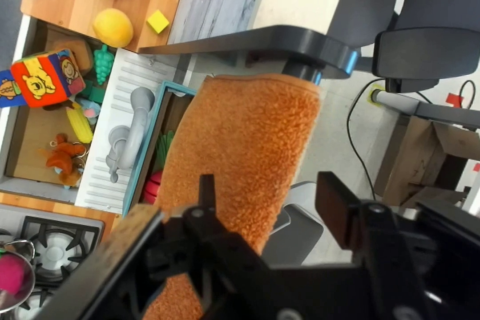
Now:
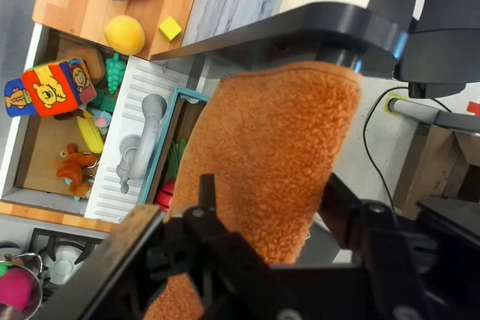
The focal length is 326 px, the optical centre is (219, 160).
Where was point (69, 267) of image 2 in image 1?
[60, 253]
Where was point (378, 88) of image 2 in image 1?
[362, 79]
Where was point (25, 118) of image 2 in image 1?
[14, 109]
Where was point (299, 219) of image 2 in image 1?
[268, 208]
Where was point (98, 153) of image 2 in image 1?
[87, 143]
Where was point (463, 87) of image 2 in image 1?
[436, 82]
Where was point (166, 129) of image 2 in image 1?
[154, 122]
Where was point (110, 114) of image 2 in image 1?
[98, 104]
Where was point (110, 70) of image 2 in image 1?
[98, 61]
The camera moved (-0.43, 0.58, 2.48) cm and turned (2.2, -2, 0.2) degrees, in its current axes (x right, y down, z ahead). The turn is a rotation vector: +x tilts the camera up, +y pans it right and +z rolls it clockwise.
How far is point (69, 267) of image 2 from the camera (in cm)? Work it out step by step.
In image 1: (60, 253)
Lens distortion: small
Without the rotation = (60, 253) rotated by (-2.2, 2, -0.2) degrees = (72, 266)
Parallax in x = 72 - 69 = 3 px, too small to triangulate
Estimated depth: about 59.0 cm
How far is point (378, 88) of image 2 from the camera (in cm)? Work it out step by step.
In image 1: (362, 79)
Lens distortion: small
Without the rotation = (362, 79) rotated by (-2.2, 2, -0.2) degrees = (374, 90)
Parallax in x = 374 - 378 = -4 px, too small to triangulate
Estimated depth: about 130.2 cm
